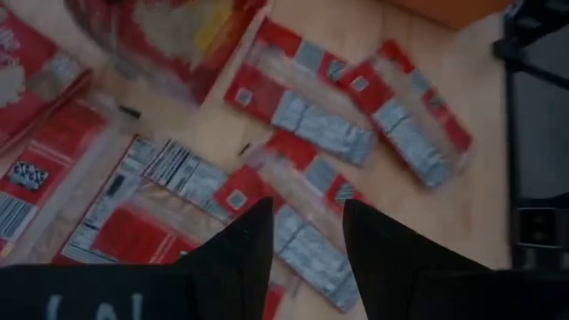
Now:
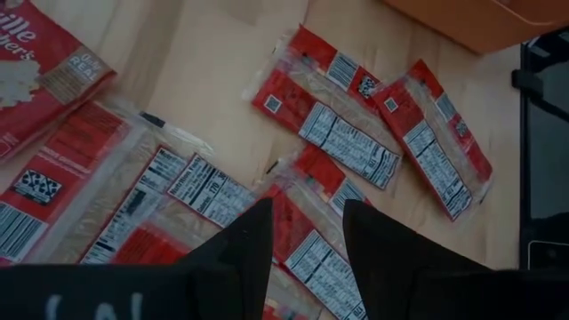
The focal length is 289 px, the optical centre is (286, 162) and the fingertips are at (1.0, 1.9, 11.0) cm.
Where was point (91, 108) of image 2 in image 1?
[73, 105]
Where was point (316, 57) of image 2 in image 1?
[282, 46]
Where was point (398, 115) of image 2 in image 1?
[368, 93]
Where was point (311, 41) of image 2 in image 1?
[276, 32]
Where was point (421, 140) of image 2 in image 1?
[393, 115]
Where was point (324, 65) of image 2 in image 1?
[291, 53]
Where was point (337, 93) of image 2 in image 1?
[305, 79]
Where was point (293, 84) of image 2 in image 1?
[262, 74]
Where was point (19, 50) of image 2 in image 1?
[6, 57]
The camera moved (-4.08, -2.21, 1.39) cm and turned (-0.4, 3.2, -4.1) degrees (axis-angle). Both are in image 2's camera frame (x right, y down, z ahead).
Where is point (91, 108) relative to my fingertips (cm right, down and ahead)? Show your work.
Match in image 1: (73, 105)
Lens distortion: small
Corrected for the turn = (73, 105) rotated by (0.4, -3.2, 4.1) degrees = (52, 84)
Parallax in x = 52 - 91 = -39 px
Pixels from centre = 52 - 286 = -234 px
Depth = (focal length * move right - pixels from centre * move ahead) / parallax = (289 * (-4.08) - (-234) * 1.39) / (-39) = (-1179.12 - (-325.26)) / (-39) = -853.86 / (-39) = 21.9 cm
Right of the camera ≈ -15.0 cm
Down from the camera ≈ -4.2 cm
From the fingertips = (right, down, depth) - fingertips = (-15.0, -4.2, 21.9) - (1.0, 1.9, 11.0) = (-16.0, -6.1, 10.9) cm
Between the fingers? no
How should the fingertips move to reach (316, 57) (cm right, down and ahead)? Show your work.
Match in image 1: (282, 46)
Lens distortion: small
Corrected for the turn = (282, 46) rotated by (0.4, -3.2, 4.1) degrees = (274, 43)
Parallax in x = 274 - 316 = -42 px
Pixels from centre = 274 - 286 = -12 px
Depth = (focal length * move right - pixels from centre * move ahead) / parallax = (289 * (-4.08) - (-12) * 1.39) / (-42) = (-1179.12 - (-16.68)) / (-42) = -1162.44 / (-42) = 27.7 cm
Right of the camera = (x - centre x) * depth / focal length = (316 - 286) * 27.7 / 289 = 2.9 cm
Down from the camera = (y - centre y) * depth / focal length = (57 - 162) * 27.7 / 289 = -10.1 cm
From the fingertips = (right, down, depth) - fingertips = (2.9, -10.1, 27.7) - (1.0, 1.9, 11.0) = (1.9, -12.0, 16.7) cm
Between the fingers? no
